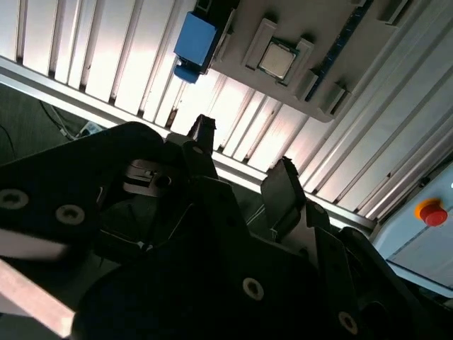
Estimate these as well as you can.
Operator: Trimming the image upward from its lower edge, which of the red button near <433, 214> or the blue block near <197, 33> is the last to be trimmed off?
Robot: the blue block
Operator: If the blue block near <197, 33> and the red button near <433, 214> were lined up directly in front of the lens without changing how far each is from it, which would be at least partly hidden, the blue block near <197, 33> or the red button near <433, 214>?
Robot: the red button
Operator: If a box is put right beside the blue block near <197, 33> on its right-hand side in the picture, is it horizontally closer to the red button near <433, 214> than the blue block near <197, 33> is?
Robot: yes
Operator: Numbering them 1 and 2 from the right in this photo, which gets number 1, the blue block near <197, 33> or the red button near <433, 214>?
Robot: the red button
